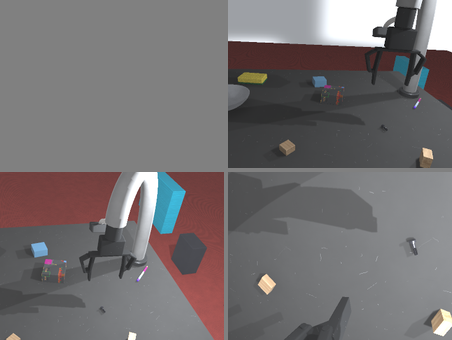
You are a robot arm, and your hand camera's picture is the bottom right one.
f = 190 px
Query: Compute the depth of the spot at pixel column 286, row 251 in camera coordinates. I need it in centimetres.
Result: approx. 33.4 centimetres
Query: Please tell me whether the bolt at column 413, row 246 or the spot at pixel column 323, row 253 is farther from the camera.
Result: the spot at pixel column 323, row 253
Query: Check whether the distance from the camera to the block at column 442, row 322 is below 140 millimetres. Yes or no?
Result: no
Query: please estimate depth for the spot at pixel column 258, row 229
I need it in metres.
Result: approx. 0.339 metres
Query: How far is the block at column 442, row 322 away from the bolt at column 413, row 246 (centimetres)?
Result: approx. 13.8 centimetres
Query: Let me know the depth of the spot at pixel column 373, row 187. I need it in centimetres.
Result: approx. 24.9 centimetres
